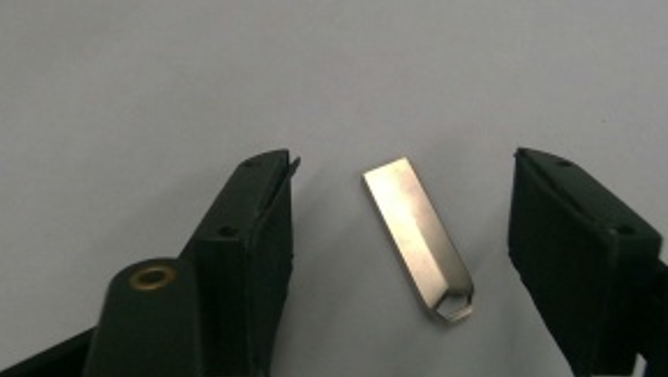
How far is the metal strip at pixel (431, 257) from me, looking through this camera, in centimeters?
Estimated at 11.4 cm.
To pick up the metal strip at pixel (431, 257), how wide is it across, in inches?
0.5 in wide.
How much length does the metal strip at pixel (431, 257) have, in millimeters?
39 mm end to end.
